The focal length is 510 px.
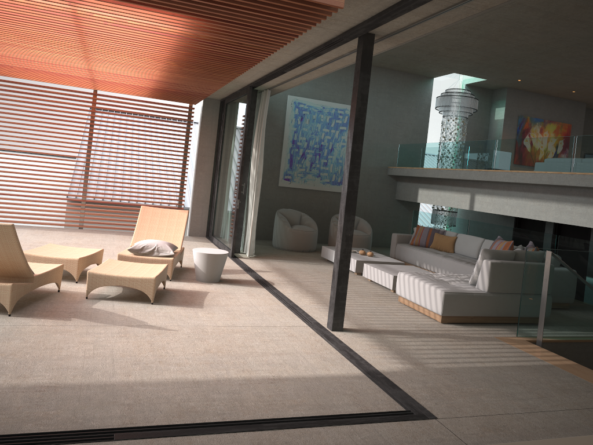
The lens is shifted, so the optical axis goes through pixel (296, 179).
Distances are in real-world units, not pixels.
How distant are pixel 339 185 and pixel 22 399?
940 cm

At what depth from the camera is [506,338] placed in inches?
214

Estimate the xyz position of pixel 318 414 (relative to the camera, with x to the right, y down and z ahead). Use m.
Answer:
(0.14, 1.49, 3.25)

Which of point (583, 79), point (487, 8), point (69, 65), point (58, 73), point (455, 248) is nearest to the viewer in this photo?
point (487, 8)

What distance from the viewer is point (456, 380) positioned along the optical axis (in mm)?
4040

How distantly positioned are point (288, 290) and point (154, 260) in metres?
1.74

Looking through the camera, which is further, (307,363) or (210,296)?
(210,296)

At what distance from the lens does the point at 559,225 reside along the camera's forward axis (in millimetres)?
10019

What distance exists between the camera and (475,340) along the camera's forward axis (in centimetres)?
525

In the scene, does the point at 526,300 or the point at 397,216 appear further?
the point at 397,216

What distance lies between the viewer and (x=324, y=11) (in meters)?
4.01

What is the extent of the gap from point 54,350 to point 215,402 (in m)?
1.42

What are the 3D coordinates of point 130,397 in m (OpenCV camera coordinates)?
(-1.04, 1.36, 3.20)

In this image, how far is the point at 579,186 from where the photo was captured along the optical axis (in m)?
7.47

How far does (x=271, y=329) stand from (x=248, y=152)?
15.4 ft

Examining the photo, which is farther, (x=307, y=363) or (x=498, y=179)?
(x=498, y=179)

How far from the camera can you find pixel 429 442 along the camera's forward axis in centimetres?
300

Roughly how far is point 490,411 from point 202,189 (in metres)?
8.23

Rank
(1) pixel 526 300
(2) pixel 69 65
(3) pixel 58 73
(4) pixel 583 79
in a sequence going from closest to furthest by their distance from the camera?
(1) pixel 526 300 → (2) pixel 69 65 → (3) pixel 58 73 → (4) pixel 583 79

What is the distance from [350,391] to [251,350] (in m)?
0.98

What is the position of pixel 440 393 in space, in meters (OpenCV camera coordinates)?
(1.06, 1.57, 3.75)

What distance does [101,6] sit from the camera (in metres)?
4.50

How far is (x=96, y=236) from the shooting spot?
9536 millimetres
